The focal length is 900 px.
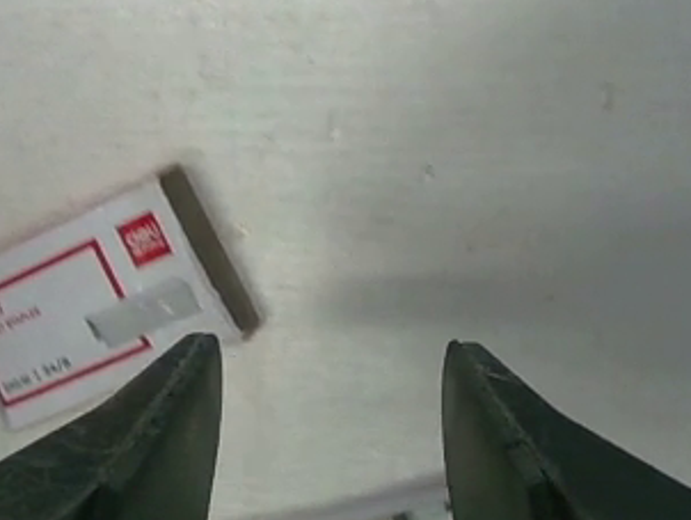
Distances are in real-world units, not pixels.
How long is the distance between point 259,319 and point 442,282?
0.04m

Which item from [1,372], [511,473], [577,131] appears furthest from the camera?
[1,372]

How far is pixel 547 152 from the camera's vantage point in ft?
0.59

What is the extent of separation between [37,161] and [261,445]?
8.2cm

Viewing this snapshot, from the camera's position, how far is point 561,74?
0.17m

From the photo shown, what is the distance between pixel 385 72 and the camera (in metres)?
0.18

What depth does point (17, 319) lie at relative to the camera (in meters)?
0.20

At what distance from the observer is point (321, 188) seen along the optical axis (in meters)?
0.19

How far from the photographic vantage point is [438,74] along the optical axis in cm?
17.9

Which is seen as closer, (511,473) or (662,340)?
(511,473)

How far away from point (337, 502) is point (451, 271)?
6.3 centimetres

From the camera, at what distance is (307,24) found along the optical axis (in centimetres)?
18.1

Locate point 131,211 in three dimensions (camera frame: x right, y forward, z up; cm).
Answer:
(-4.4, 18.7, 1.0)

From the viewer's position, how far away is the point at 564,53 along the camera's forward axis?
173mm

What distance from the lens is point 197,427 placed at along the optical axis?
126 millimetres

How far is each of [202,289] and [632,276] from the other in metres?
0.09

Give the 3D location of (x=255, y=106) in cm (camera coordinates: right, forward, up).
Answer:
(-1.9, 18.8, 3.2)

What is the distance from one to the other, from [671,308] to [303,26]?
0.09 meters

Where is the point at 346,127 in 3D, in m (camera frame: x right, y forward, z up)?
(0.000, 0.185, 0.027)

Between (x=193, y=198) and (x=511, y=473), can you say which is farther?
(x=193, y=198)

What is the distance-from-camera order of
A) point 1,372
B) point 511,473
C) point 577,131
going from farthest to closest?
1. point 1,372
2. point 577,131
3. point 511,473

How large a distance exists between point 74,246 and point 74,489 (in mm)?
116
